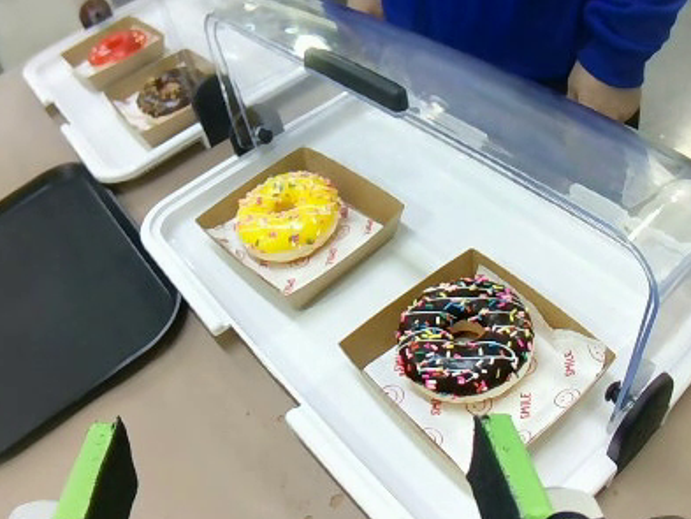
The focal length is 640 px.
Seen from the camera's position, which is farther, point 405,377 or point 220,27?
point 220,27

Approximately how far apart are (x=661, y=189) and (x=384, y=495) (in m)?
0.242

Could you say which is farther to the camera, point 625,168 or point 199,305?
point 199,305

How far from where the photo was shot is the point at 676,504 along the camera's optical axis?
0.347m

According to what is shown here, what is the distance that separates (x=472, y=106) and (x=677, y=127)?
166.4 cm

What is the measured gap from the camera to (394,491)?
1.297 ft

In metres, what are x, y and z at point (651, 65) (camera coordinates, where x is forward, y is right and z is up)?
(1.925, 1.045, 0.649)

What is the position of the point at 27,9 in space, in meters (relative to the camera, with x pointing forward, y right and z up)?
(3.108, -1.814, 1.403)

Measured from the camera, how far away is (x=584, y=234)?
0.504 meters

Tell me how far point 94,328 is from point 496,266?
355 mm

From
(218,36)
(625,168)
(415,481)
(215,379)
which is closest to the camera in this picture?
(625,168)

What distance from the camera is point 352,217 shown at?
0.557 m

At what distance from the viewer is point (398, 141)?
0.634m

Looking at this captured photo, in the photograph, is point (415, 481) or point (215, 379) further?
point (215, 379)

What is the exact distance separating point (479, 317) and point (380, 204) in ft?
0.490

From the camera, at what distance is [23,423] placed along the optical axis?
488 millimetres

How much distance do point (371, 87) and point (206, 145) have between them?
38.5 cm

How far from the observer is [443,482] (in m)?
0.393

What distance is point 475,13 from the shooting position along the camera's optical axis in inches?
24.12

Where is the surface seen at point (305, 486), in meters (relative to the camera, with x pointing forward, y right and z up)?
(0.413, -0.027, -0.154)

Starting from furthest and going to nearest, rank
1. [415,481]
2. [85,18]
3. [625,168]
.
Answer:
[85,18] → [415,481] → [625,168]

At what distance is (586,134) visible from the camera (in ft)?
1.080

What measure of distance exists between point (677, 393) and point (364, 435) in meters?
0.213
